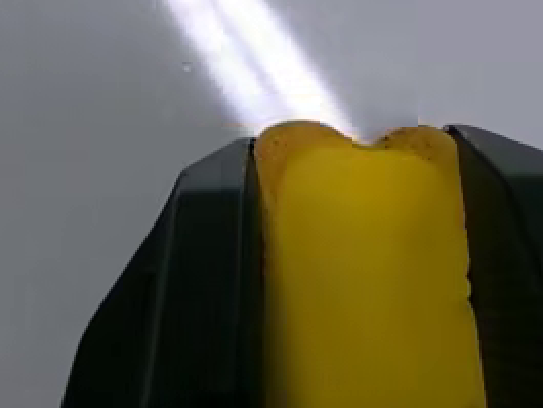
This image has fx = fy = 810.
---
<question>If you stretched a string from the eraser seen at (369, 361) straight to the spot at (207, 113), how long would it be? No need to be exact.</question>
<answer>about 59 mm</answer>
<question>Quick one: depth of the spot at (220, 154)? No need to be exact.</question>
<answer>about 96 mm</answer>
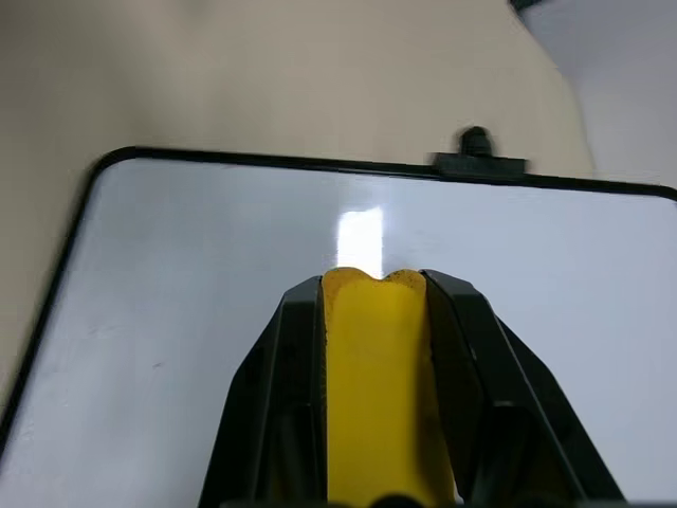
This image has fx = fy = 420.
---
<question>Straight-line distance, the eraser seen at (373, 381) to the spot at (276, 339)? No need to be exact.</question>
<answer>about 23 mm</answer>
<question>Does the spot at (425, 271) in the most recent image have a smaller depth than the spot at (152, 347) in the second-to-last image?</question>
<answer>no</answer>
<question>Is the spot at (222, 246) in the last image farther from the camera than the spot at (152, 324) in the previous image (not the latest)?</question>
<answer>yes</answer>
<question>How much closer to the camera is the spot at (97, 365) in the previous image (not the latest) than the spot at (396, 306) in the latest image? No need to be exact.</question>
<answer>25 mm</answer>
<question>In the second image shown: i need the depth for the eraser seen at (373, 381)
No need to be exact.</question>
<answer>about 84 mm</answer>
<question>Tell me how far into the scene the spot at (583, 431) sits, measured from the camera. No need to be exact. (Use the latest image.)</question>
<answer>about 60 mm</answer>
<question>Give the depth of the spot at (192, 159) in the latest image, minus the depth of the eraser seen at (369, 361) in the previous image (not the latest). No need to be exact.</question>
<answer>36 mm</answer>
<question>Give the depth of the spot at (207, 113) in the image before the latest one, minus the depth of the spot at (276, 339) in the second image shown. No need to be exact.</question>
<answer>57 mm</answer>
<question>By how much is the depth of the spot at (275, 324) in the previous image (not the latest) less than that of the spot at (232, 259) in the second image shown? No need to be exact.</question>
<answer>24 mm</answer>
